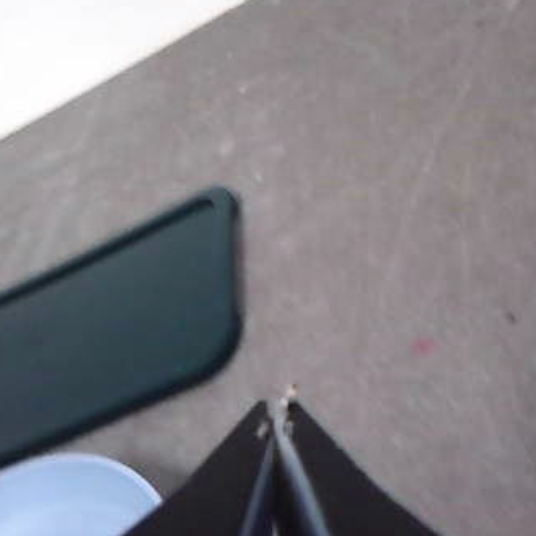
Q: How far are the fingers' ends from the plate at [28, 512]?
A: Approx. 0.260 m.
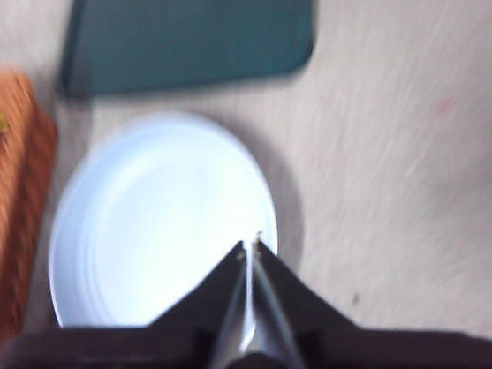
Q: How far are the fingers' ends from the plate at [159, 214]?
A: Approx. 0.212 m.
